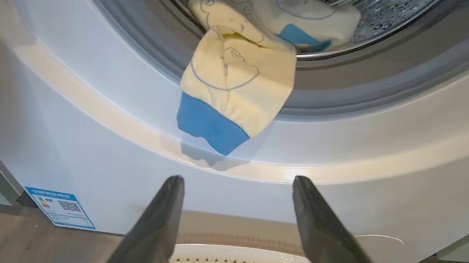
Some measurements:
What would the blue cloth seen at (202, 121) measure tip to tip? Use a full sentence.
The longest visible dimension of the blue cloth seen at (202, 121) is 6.1 cm.
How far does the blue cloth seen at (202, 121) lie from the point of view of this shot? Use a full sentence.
The blue cloth seen at (202, 121) is at a depth of 24.0 cm.
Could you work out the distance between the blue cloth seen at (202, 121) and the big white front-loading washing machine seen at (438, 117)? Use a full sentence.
The actual distance between the blue cloth seen at (202, 121) and the big white front-loading washing machine seen at (438, 117) is close to 20.8 cm.
